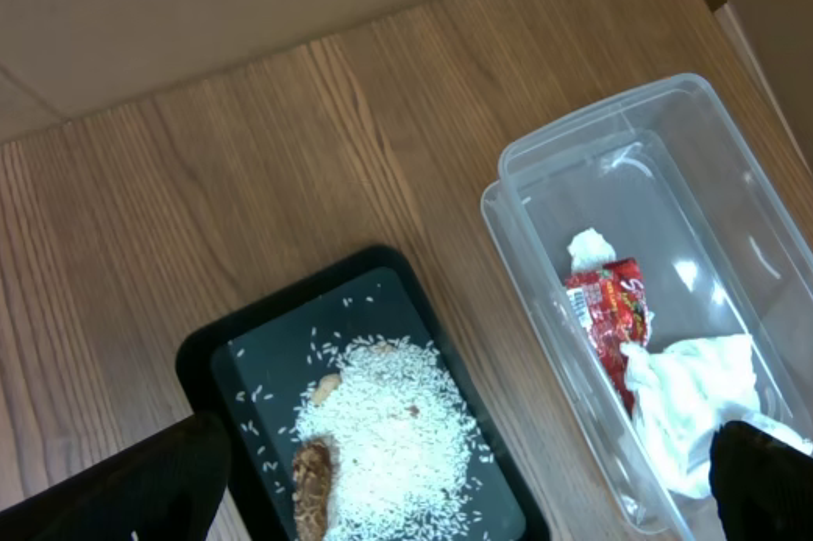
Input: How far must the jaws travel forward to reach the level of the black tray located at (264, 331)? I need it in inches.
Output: 10.6 inches.
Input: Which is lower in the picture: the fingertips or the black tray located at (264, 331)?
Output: The fingertips.
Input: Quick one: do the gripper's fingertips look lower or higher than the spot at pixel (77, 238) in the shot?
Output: Lower.
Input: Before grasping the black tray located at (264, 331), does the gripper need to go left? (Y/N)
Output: Y.
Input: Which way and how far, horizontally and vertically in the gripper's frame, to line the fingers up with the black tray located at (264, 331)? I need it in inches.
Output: 6.7 inches left and 6.2 inches down.
